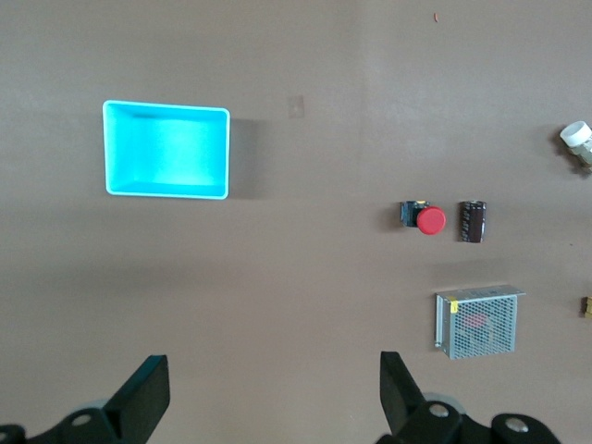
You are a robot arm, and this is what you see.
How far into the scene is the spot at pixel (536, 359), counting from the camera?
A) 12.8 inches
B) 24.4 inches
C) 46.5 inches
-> B) 24.4 inches
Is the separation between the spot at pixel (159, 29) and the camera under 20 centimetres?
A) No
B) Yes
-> A) No
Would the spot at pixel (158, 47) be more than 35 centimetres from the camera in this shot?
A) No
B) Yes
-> B) Yes
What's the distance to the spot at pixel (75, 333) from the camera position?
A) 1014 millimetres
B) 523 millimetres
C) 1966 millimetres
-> B) 523 millimetres
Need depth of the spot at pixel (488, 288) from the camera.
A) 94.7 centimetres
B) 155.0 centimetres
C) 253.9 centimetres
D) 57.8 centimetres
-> D) 57.8 centimetres
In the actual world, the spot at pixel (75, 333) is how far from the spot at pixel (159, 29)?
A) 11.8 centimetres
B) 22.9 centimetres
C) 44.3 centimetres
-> C) 44.3 centimetres
